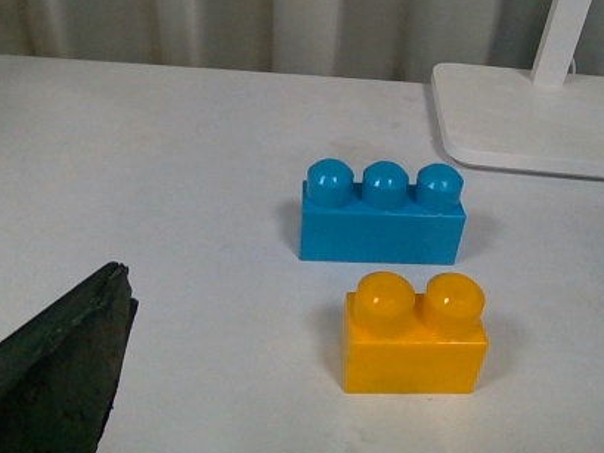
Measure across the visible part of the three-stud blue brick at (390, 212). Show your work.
Real span ≈ 9.5 cm
Opposite edges: (303, 208), (465, 217)
Span in the image = √((465 - 303)² + (217 - 208)²) = 162 px
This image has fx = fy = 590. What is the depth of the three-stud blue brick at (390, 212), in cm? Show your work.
Depth = focal length × real span / span in the image = 590 × 9.5 / 162 = 34.6 cm
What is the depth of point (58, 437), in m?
0.08
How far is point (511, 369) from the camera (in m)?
0.30
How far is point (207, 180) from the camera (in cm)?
42.8
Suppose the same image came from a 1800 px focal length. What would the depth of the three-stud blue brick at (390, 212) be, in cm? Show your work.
Depth = focal length × real span / span in the image = 1800 × 9.5 / 162 = 105.6 cm
